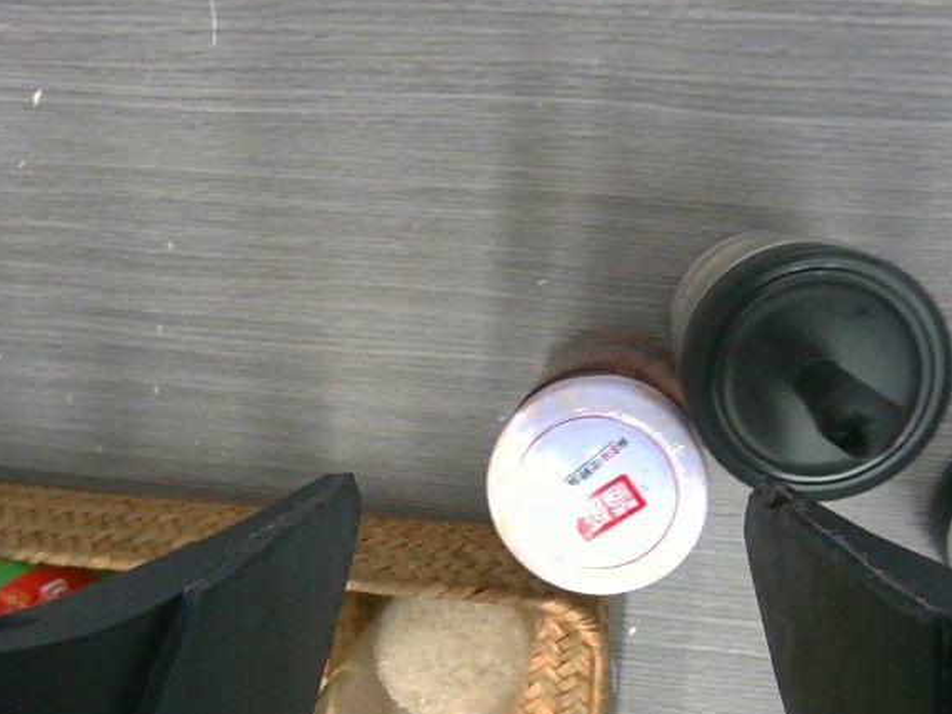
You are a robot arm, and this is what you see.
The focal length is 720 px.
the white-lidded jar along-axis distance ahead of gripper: 28 mm
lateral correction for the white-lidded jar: right
